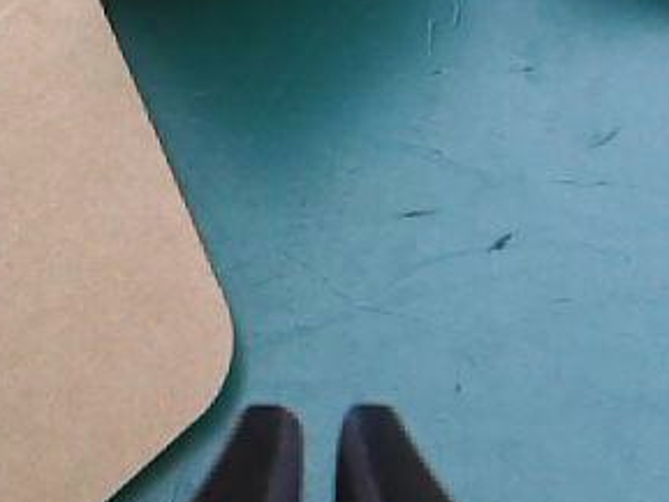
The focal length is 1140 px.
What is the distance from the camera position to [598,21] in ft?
0.835

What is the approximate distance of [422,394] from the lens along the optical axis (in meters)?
0.227

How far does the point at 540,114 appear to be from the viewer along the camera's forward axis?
247mm

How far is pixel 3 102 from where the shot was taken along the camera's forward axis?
24.9 centimetres

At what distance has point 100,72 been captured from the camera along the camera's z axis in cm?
25.1

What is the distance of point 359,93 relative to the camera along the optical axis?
0.251 metres

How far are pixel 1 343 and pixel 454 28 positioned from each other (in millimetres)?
119

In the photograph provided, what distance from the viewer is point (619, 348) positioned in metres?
0.229

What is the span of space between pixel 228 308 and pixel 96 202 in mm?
37

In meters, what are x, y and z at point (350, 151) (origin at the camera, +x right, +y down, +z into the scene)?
(0.004, -0.022, 0.246)

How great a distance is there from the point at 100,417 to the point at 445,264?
0.249ft

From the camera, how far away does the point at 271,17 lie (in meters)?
0.258

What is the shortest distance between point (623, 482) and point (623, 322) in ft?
0.102

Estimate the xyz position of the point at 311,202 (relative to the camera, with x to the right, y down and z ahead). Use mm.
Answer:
(-5, -10, 242)

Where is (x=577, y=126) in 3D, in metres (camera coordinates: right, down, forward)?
(0.052, -0.027, 0.246)

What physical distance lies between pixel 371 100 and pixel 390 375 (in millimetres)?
62

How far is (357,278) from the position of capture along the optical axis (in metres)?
0.236

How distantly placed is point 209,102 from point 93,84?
26 millimetres
